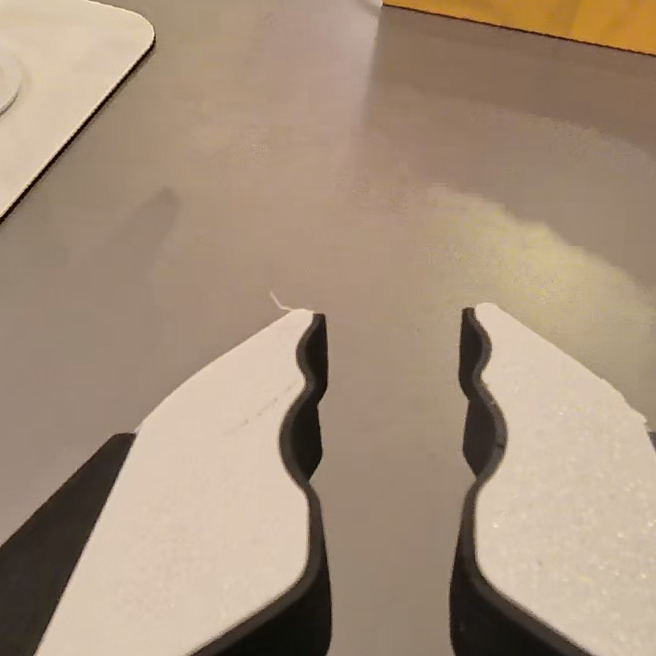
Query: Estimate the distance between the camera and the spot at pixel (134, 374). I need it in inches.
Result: 12.0
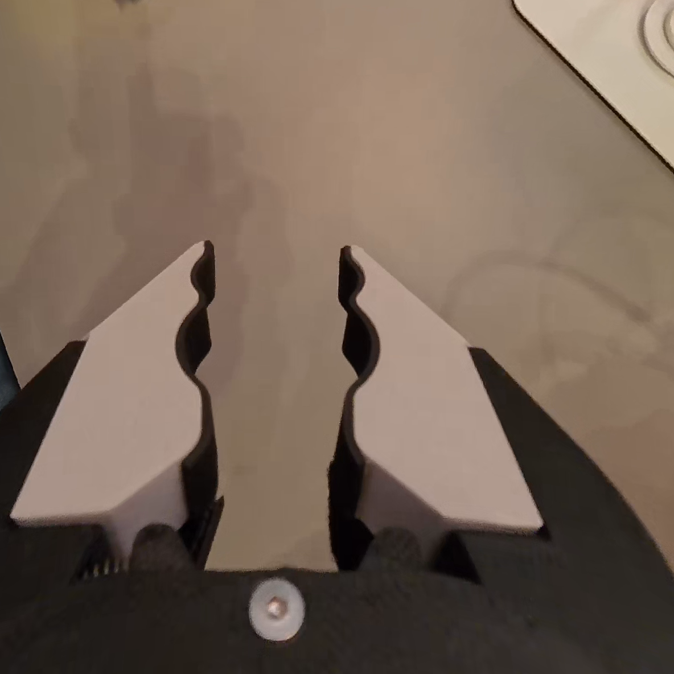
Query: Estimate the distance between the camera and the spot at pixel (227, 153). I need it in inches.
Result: 11.3
